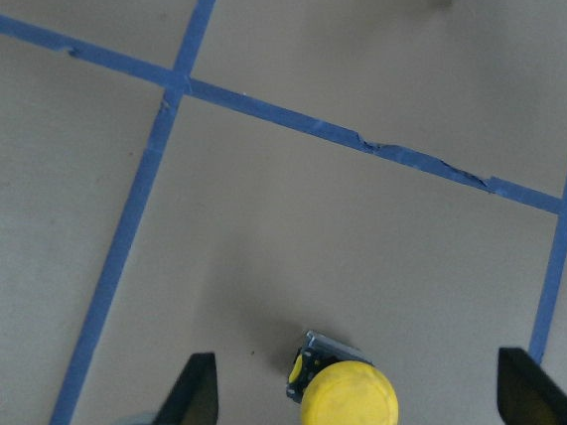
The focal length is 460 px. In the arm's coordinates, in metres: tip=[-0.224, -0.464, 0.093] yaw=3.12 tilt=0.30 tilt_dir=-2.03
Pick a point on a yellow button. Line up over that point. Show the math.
Yellow button: at (350, 397)
Going straight down, the gripper lands at: (320, 327)
Gap right in the image ≈ 0.003 m
Gap up in the image ≈ -0.019 m
Image right, in the arm's axes = (cos(yaw), sin(yaw)) = (cos(3.12), sin(3.12)) = (-1.000, 0.022)
Image up, in the arm's axes = (-sin(yaw), cos(yaw)) = (-0.022, -1.000)
Move = gap right · image right + gap up · image up = 0.003 · (-1.000, 0.022) + (-0.019) · (-0.022, -1.000) = (-0.003, 0.019) m
Target = tip + move = (-0.224, -0.464) + (-0.003, 0.019) = (-0.227, -0.445) m
Distance to move = √((-0.003)² + 0.019²) = 0.019 m
Lined up before moving (within 0.02 m)? 0.019 < 0.02, so yes
